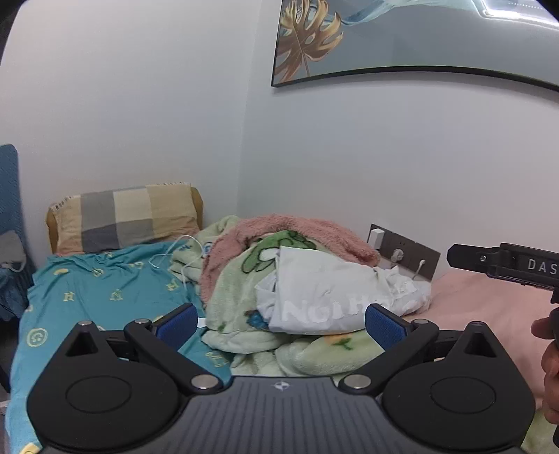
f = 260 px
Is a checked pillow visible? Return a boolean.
True
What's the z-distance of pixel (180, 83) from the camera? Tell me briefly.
Depth: 45.3 in.
